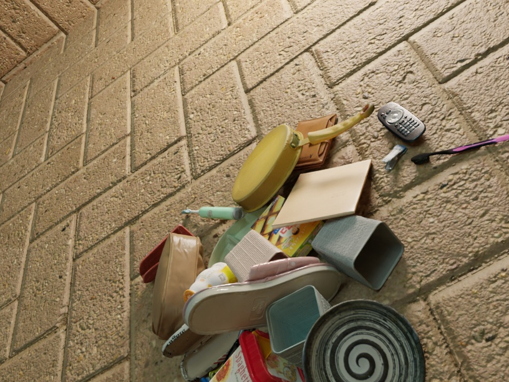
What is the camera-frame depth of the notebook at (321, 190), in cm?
103.8
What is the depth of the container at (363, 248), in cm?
94.5
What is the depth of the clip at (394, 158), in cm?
106.0
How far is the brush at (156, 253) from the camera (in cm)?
123.8
